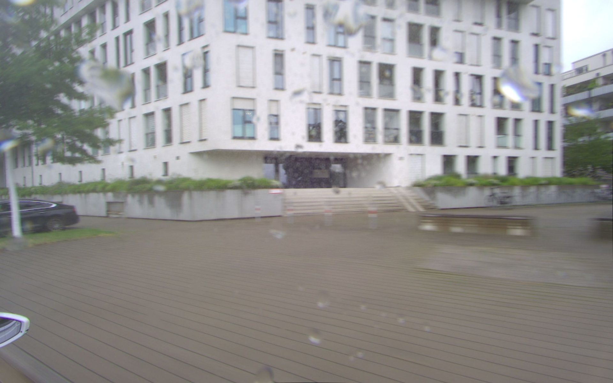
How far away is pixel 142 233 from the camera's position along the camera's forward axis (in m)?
11.3

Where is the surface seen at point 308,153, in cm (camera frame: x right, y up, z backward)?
(10, 286, -2143)

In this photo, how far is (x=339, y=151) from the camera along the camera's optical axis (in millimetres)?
19998

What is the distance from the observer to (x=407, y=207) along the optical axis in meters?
18.0

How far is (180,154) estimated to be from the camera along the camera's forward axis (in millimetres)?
19570

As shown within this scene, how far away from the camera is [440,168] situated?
2235 centimetres

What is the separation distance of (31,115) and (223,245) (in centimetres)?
687

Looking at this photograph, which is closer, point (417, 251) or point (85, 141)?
point (417, 251)

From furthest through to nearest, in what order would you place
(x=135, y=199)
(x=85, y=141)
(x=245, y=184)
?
(x=135, y=199) → (x=245, y=184) → (x=85, y=141)

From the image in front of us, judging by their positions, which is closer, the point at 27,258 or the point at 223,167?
the point at 27,258

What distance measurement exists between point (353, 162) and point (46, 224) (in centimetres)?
1874

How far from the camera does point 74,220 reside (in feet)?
42.5

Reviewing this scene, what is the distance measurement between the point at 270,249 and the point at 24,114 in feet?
27.2

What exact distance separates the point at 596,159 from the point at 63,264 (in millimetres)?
37919

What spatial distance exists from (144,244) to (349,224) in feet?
23.8

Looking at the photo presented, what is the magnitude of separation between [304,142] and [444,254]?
44.5 feet

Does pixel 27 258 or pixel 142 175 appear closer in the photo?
pixel 27 258

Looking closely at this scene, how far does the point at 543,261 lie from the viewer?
242 inches

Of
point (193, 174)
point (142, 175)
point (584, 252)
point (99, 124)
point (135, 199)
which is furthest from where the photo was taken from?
point (142, 175)

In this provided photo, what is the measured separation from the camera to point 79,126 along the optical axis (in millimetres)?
9584

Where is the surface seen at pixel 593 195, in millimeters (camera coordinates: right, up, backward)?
(19592, 145, -21413)

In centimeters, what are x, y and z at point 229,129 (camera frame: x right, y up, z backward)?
(-443, 375, -1795)

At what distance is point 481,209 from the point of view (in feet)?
62.4
